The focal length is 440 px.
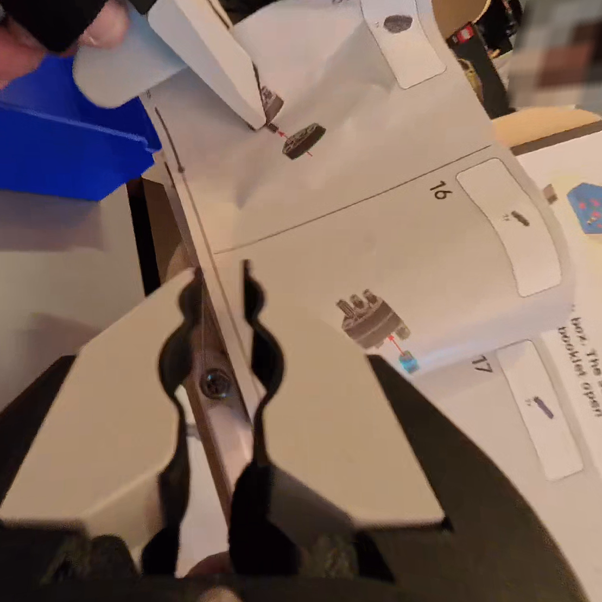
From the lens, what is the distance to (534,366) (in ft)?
0.644

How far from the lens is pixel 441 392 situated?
18.4 centimetres

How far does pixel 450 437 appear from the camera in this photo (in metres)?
0.081

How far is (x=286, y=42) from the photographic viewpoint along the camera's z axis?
0.596 feet

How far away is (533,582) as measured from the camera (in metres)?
0.062

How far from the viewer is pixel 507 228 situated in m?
0.171

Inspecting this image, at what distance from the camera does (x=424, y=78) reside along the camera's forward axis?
0.613 feet

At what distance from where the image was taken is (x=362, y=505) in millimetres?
67
